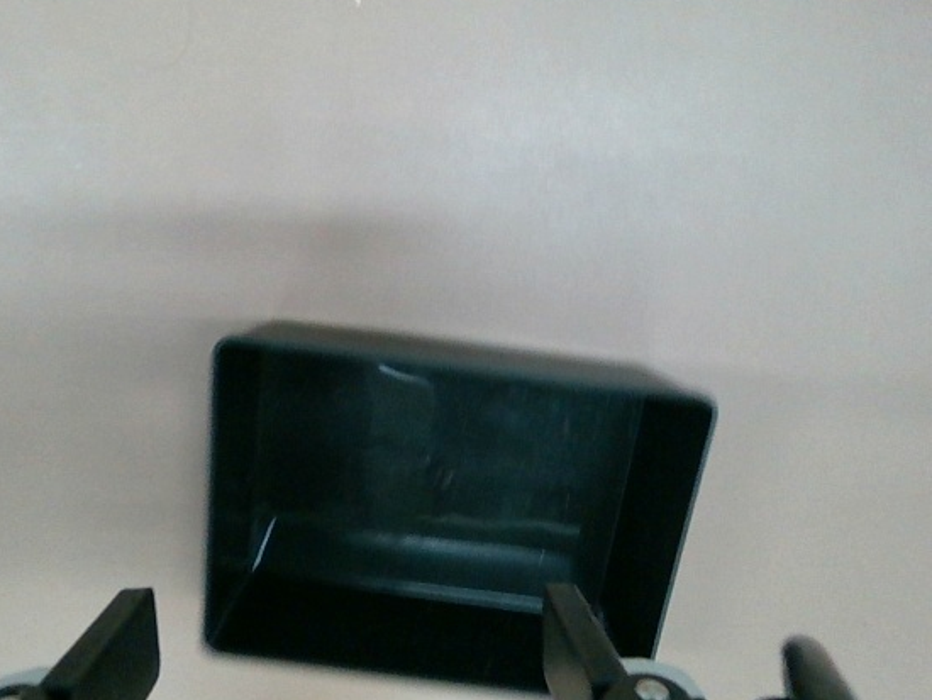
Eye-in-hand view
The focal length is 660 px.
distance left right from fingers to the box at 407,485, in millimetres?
25 to the right
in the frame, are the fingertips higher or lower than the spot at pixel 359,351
lower
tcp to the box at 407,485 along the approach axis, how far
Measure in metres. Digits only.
0.36
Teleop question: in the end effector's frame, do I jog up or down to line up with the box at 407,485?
down
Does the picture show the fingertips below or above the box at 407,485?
below
